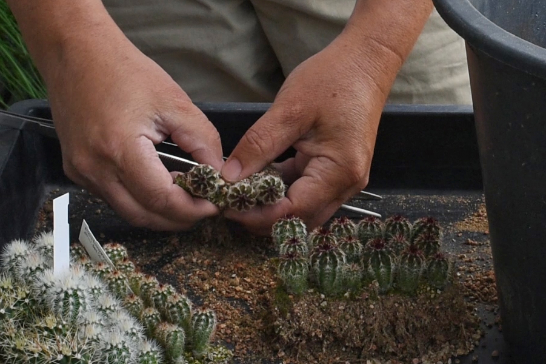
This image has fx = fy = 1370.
The distance between the lens and the tweezer at column 49, row 132 is 82.1 cm.
The camera is separated from the clump of cactus seedlings at column 78, row 320 by 65.2 cm.
The 3D distance between point column 129, row 205 and the clump of cactus seedlings at column 78, row 320 comes to 10.5 cm.
Going straight from the tweezer at column 49, row 132 to the plant tag at column 61, row 234 covers 16.0 cm.
The estimated depth of the plant tag at column 61, row 234 from the camera is 67.0 cm.
